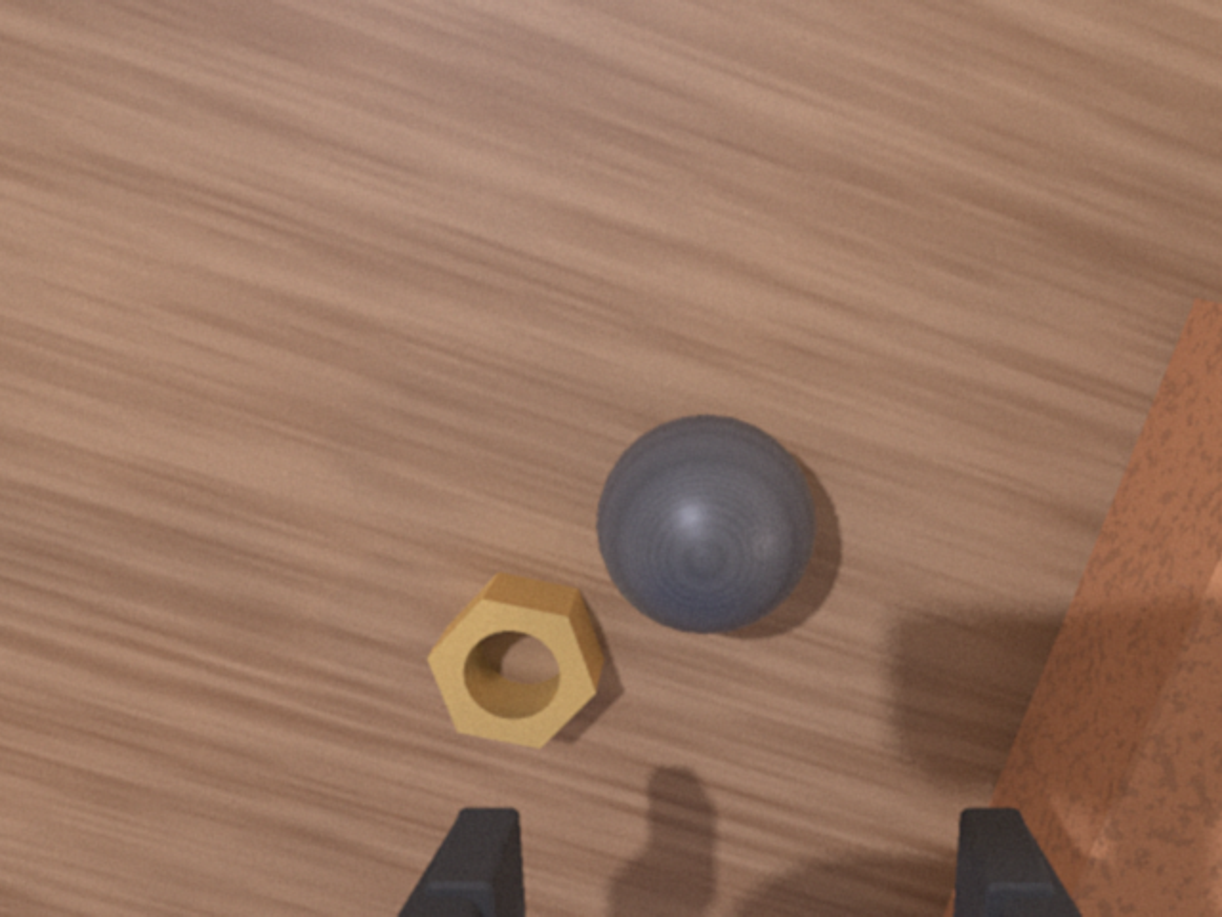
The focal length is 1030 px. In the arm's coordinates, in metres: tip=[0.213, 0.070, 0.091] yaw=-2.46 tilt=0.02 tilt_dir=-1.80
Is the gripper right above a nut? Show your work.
Nut: at (505, 698)
Going straight down, the gripper lands at: (734, 651)
Gap right in the image ~ -0.041 m
Gap up in the image ~ -0.006 m
Image right, in the arm's axes = (cos(yaw), sin(yaw)) = (cos(-2.46), sin(-2.46)) = (-0.777, -0.630)
Image up, in the arm's axes = (-sin(yaw), cos(yaw)) = (0.630, -0.777)
Move = gap right * image right + gap up * image up = -0.041 * (-0.777, -0.630) + (-0.006) * (0.630, -0.777) = (0.028, 0.030) m
Target = tip + move = (0.213, 0.070) + (0.028, 0.030) = (0.241, 0.100) m
Distance to move = sqrt(0.028**2 + 0.030**2) = 0.041 m
Lined up (within 0.02 m)? 0.041 >= 0.02, so no
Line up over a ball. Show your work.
Ball: at (705, 524)
Going straight down, the gripper lands at: (734, 651)
Gap right in the image ~ -0.004 m
Gap up in the image ~ 0.036 m
Image right, in the arm's axes = (cos(yaw), sin(yaw)) = (cos(-2.46), sin(-2.46)) = (-0.777, -0.630)
Image up, in the arm's axes = (-sin(yaw), cos(yaw)) = (0.630, -0.777)
Move = gap right * image right + gap up * image up = -0.004 * (-0.777, -0.630) + 0.036 * (0.630, -0.777) = (0.026, -0.025) m
Target = tip + move = (0.213, 0.070) + (0.026, -0.025) = (0.239, 0.045) m
Distance to move = sqrt(0.026**2 + (-0.025)**2) = 0.036 m
Lined up to begin with (within 0.02 m)? 0.036 >= 0.02, so no
